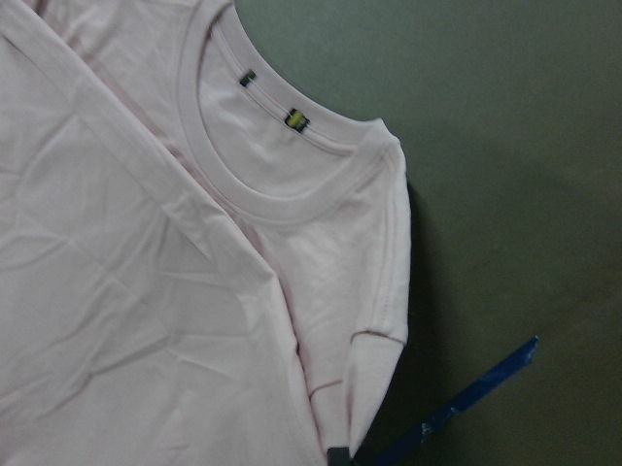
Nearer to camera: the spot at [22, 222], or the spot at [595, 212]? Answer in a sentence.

It's the spot at [595, 212].

